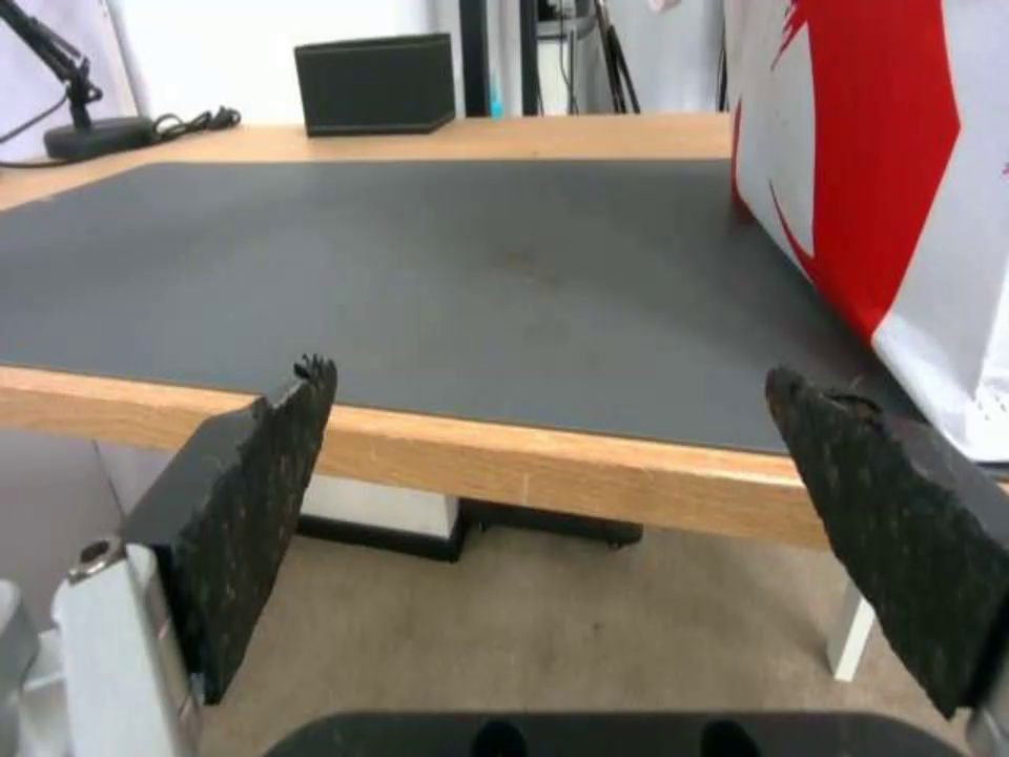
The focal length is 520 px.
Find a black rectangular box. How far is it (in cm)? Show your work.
Position in the image: (375, 84)
Edge pixels: (300, 93), (453, 81)
Size in the image = √((453 - 300)² + (93 - 81)²) = 153 px
Real size ≈ 22.7 cm
Distance from the camera = focal length × real size / size in the image = 520 × 22.7 / 153 = 77.2 cm
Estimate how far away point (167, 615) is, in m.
0.072
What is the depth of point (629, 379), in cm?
25.9
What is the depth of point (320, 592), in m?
1.200
